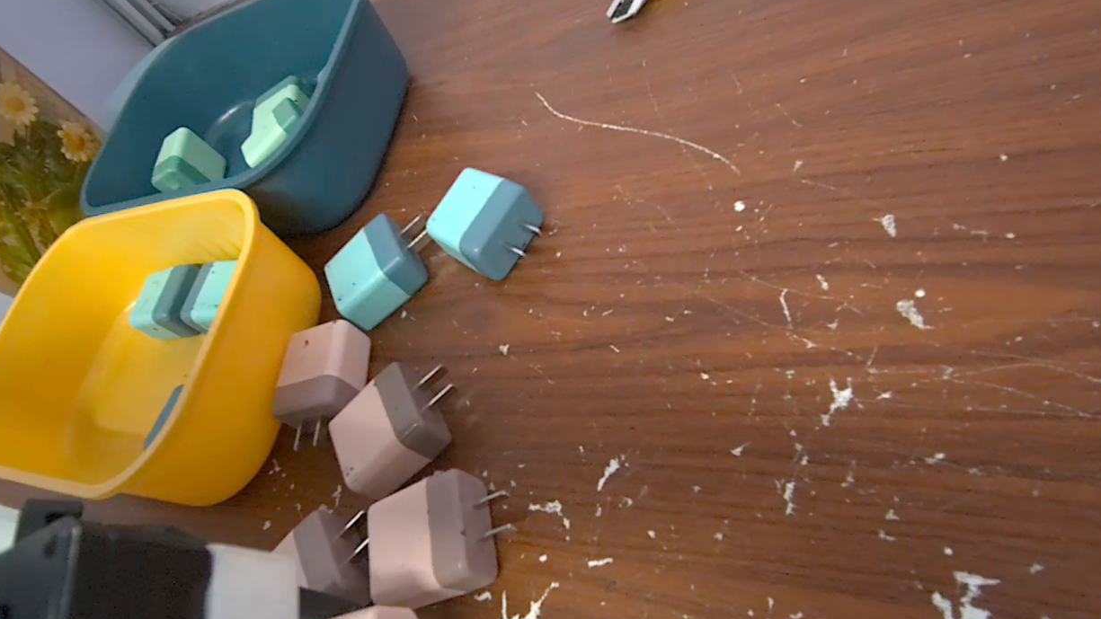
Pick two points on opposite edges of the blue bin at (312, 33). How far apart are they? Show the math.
Actual size ≈ 26.4 cm
Edges: (84, 210), (403, 61)
Size in pixels = √((403 - 84)² + (210 - 61)²) = 352 px
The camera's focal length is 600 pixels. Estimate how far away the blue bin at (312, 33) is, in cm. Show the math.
Depth = focal length · actual size / size in pixels = 600 · 26.4 / 352 = 45.0 cm
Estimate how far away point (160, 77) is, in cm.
49.0
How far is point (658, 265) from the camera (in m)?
0.28
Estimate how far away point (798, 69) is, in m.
0.29
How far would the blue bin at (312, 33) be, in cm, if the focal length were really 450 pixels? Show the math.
Depth = focal length · actual size / size in pixels = 450 · 26.4 / 352 = 33.8 cm
